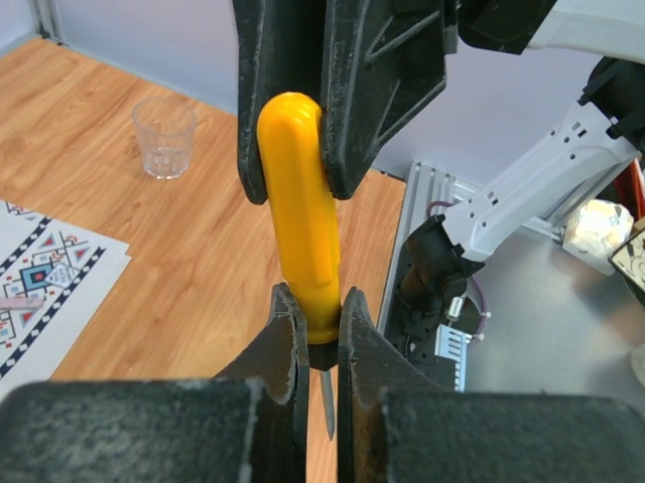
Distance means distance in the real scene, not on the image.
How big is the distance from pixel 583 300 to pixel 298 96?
30.42 inches

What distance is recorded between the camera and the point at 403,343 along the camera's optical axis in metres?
0.572

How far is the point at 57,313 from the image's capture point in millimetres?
488

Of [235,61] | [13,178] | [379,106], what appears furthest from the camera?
[235,61]

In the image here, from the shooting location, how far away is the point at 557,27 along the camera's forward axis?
0.269 metres

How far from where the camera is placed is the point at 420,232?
53.4cm

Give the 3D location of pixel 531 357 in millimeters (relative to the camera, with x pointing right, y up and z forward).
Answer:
(302, -168, 619)

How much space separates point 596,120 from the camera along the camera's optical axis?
1.313 feet

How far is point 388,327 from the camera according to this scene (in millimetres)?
583

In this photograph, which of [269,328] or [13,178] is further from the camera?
[13,178]

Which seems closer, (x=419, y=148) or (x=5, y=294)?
(x=5, y=294)

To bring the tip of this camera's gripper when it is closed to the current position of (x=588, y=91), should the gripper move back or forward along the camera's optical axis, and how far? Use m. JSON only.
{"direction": "forward", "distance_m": 0.255}

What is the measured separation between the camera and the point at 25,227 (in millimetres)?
541

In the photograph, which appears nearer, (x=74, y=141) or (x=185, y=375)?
(x=185, y=375)

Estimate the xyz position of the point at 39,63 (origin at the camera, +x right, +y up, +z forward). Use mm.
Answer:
(-473, 298, 731)

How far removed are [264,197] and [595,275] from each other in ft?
2.720

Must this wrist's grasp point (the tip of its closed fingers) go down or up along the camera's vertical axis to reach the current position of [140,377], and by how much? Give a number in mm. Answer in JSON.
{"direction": "down", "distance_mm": 129}

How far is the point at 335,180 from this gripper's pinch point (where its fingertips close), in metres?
0.057

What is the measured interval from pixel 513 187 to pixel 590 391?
0.360 m

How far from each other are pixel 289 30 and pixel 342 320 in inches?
3.18

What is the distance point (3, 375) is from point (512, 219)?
0.547m

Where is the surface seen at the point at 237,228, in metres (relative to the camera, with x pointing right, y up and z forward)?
(-0.122, 0.018, 0.629)

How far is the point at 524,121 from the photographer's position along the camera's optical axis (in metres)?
0.725

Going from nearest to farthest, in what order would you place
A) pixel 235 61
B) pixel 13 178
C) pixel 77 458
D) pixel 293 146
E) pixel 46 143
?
1. pixel 77 458
2. pixel 293 146
3. pixel 13 178
4. pixel 46 143
5. pixel 235 61

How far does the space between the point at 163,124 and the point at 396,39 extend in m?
0.638

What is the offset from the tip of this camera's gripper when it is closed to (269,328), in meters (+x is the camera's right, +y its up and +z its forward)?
(-0.014, -0.002, -0.046)

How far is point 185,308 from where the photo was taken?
53.4cm
